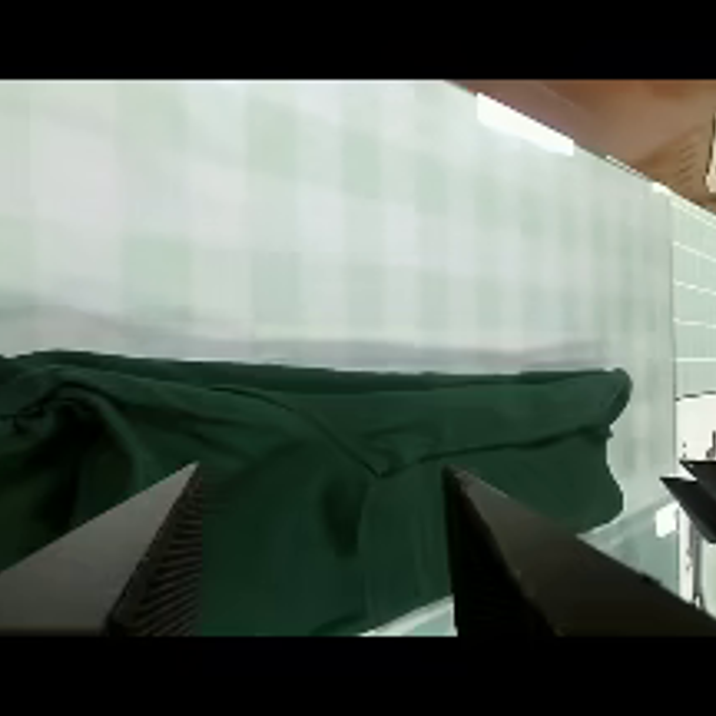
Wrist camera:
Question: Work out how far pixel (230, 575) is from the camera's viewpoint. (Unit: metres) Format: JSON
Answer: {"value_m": 0.384}

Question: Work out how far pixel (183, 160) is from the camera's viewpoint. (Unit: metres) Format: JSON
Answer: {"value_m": 0.369}

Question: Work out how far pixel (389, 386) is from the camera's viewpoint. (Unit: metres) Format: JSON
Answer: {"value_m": 0.493}

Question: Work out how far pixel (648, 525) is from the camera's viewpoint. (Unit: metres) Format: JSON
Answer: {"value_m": 0.871}

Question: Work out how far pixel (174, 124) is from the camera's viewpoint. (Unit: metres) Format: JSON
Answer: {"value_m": 0.365}

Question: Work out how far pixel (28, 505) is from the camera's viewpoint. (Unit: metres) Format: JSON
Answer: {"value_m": 0.297}

